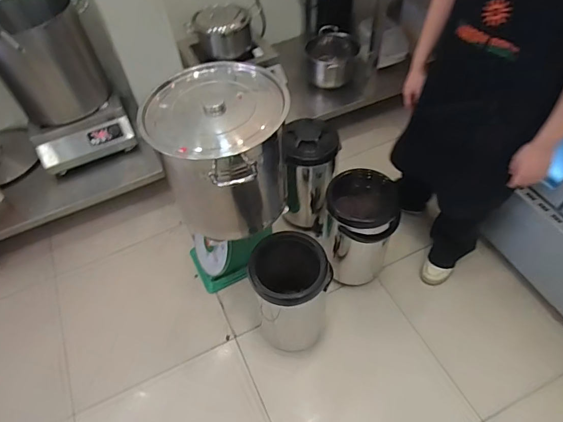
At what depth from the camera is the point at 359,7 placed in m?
2.132

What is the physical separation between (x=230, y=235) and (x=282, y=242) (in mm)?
221

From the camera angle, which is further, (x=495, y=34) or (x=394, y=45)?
(x=394, y=45)

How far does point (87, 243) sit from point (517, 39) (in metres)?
1.749

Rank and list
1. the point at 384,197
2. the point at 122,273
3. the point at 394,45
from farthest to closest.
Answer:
the point at 394,45 > the point at 122,273 > the point at 384,197

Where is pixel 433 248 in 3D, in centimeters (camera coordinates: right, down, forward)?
(58.8, 14.7, 154.8)

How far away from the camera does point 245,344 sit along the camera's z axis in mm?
1422

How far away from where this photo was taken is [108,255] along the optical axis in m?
1.713

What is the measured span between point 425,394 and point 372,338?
25.1cm

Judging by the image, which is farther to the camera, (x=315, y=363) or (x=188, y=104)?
(x=315, y=363)

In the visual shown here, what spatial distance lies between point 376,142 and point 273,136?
130.0cm

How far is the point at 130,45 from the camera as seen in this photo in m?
1.660

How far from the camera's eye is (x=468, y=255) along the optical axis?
4.861 feet

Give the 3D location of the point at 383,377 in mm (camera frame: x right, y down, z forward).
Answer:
(364, 599, 1415)

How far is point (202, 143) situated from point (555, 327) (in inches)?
54.22

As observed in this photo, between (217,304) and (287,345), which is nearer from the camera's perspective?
(287,345)

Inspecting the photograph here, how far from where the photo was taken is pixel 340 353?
4.614 feet

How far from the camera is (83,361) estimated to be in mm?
1378

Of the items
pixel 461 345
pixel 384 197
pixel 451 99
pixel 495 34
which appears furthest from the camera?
pixel 461 345

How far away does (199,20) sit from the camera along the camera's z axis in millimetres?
1786

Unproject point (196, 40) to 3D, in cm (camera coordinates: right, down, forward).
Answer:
(-39.4, -78.2, 181.2)

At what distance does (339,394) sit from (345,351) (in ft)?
0.473

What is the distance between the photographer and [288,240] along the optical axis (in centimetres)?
118.9
